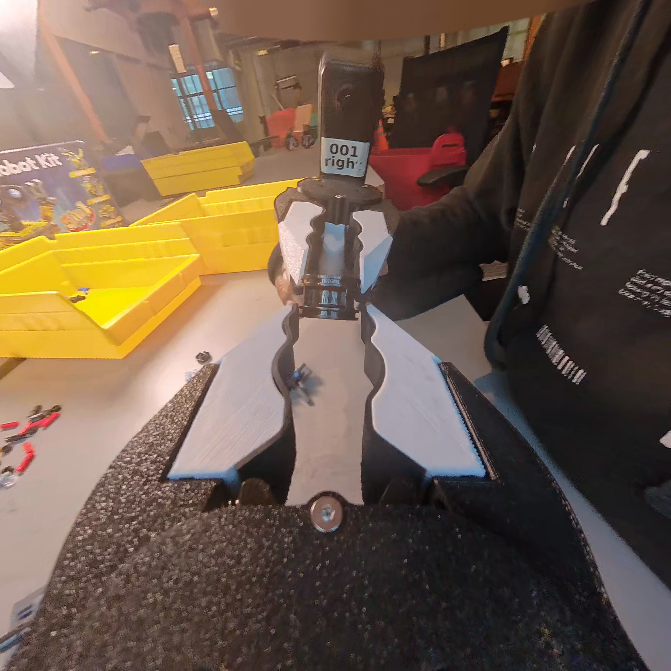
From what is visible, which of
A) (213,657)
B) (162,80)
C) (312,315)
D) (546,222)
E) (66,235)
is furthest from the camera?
(162,80)

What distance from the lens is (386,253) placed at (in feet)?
0.581

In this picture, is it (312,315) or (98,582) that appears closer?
(98,582)

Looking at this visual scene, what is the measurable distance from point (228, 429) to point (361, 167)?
0.248 meters

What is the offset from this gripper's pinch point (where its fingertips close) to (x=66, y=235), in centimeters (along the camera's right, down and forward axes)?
(-45.4, -15.5, 32.2)

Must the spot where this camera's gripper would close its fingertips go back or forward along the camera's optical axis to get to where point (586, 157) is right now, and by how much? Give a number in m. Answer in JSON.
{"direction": "forward", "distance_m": 0.019}

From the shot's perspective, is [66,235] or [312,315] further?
[66,235]

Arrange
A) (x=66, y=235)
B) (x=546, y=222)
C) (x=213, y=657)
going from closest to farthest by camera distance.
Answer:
(x=213, y=657) < (x=546, y=222) < (x=66, y=235)

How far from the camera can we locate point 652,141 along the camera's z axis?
5.35 inches

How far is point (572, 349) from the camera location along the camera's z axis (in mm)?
169

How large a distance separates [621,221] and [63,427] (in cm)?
45.6

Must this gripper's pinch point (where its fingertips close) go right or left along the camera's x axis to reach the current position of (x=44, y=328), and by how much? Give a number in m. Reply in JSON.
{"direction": "left", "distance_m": 0.331}

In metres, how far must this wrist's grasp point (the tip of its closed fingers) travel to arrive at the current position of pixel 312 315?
0.019

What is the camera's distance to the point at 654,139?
5.33 inches

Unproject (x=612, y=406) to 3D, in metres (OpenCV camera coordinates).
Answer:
(0.141, 0.036, 0.144)

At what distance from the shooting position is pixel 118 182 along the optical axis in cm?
77.9

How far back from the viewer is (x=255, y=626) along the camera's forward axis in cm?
4.0

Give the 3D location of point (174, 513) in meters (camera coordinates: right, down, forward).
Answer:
(-0.032, 0.035, 0.056)

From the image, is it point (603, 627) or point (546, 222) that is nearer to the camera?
point (603, 627)

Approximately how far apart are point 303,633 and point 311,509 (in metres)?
0.016

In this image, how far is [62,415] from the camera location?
11.24 inches

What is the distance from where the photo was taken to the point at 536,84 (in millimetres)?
240

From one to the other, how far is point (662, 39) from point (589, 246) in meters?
0.096

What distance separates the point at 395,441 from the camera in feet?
0.229

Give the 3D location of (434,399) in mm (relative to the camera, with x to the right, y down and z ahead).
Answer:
(29, 19, 82)

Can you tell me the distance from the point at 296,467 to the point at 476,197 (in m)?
0.369
